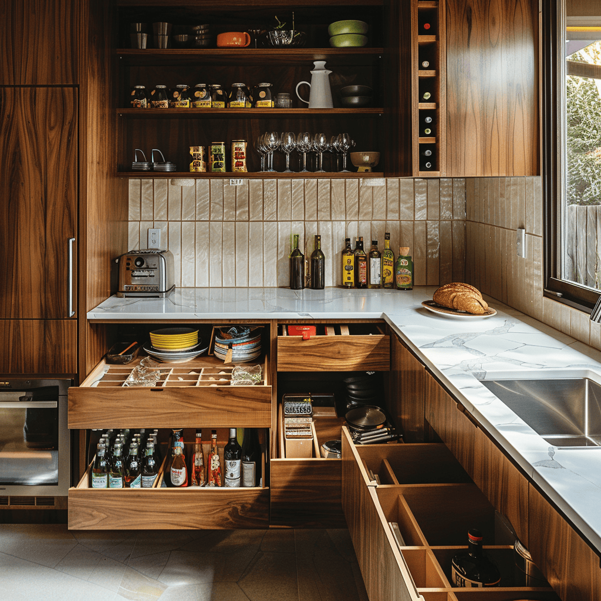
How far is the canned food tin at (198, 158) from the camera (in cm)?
294.7
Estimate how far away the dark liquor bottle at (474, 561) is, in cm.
135.0
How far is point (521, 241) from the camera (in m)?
2.44
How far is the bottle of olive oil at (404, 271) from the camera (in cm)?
305.7
